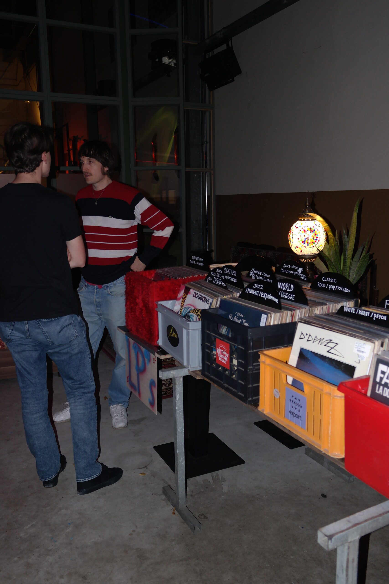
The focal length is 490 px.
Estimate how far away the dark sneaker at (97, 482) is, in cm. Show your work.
Edges: (77, 487), (122, 469)
Physical span across the line of sight ≈ 25.9 cm
Apparent span = √((122 − 77)² + (487 − 469)²) = 48 px
Distance = focal length × physical span ÷ apparent span = 490 × 25.9 ÷ 48 = 264.4 cm
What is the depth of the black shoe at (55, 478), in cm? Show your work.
Edges: (65, 456), (44, 487)
Physical span across the line of sight ≈ 20.0 cm
Apparent span = √((65 − 44)² + (487 − 456)²) = 37 px
Distance = focal length × physical span ÷ apparent span = 490 × 20.0 ÷ 37 = 264.9 cm
